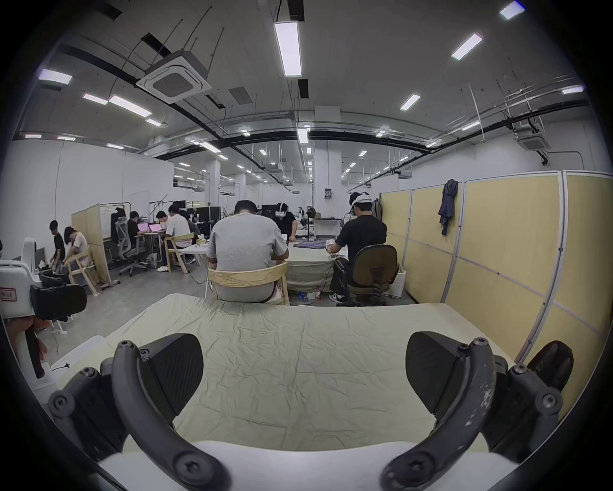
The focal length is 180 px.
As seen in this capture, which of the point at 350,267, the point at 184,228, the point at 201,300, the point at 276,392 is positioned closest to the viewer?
the point at 276,392

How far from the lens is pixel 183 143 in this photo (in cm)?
568.3

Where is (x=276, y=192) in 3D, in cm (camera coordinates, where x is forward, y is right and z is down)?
(781.1, -133.8, -239.7)

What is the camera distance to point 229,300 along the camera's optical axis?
1.076 meters

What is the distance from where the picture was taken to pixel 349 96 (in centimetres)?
491.6

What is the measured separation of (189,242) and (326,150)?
553.8cm

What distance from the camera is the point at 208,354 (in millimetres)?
603

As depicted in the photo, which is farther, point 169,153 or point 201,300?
point 169,153

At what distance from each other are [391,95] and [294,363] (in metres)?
7.433

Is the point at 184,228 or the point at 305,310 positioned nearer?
the point at 305,310

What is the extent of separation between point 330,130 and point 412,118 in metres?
3.752

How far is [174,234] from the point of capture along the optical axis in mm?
2656

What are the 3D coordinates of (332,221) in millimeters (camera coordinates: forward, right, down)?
(6272, 898, -861)

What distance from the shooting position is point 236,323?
0.854m

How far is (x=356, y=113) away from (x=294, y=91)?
278.5 cm

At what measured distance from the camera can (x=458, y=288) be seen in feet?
3.848

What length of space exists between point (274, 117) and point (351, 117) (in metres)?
3.155

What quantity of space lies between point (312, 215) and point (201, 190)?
5.531 m

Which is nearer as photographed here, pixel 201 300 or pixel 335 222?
pixel 201 300

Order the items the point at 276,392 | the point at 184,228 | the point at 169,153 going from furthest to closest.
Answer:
1. the point at 169,153
2. the point at 184,228
3. the point at 276,392

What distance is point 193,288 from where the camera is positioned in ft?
7.248

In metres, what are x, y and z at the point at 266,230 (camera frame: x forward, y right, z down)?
(1.139, -0.261, -0.100)

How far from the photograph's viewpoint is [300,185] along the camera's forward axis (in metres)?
7.736
